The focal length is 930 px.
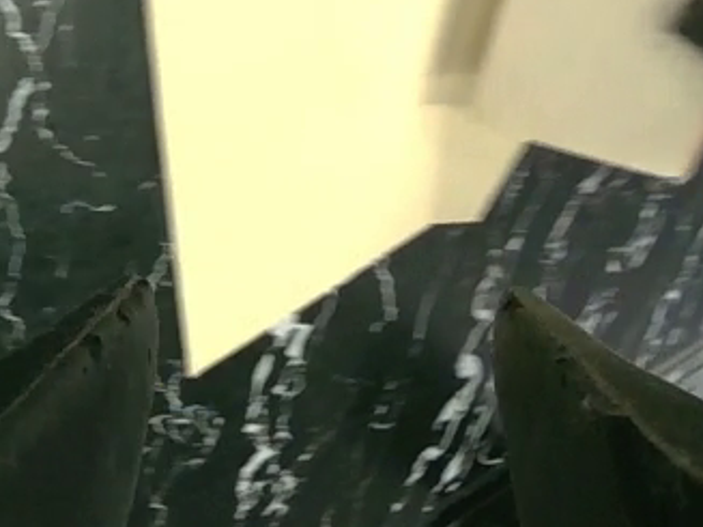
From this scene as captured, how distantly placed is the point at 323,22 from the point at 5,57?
93 millimetres

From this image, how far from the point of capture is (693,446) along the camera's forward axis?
8.2 cm

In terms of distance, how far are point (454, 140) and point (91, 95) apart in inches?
6.21

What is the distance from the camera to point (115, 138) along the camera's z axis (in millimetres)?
220

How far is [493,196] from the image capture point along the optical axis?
1.245 ft

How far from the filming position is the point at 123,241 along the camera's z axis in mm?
240

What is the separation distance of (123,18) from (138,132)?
1.24 inches

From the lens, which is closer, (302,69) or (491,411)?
(302,69)

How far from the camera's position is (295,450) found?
374 millimetres

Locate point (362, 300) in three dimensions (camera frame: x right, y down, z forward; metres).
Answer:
(0.004, 0.013, 0.347)

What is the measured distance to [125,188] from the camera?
231 millimetres

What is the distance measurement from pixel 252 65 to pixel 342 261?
100 mm

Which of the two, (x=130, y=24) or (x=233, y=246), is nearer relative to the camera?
(x=130, y=24)

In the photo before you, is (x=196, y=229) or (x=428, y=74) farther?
(x=428, y=74)

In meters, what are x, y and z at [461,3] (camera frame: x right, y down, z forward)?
(0.035, -0.083, 0.291)

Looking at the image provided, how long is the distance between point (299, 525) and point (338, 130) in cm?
20.4

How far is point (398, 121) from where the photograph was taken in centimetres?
30.2

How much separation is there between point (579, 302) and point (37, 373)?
0.450 m

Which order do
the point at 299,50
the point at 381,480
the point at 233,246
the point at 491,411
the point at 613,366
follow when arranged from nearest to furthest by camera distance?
1. the point at 613,366
2. the point at 299,50
3. the point at 233,246
4. the point at 381,480
5. the point at 491,411

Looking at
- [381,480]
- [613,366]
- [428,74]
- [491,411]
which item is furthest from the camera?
[491,411]

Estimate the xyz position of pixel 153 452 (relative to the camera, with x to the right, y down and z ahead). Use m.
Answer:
(-0.063, 0.060, 0.302)

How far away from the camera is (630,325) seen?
2.043 ft

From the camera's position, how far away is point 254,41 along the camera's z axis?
235mm
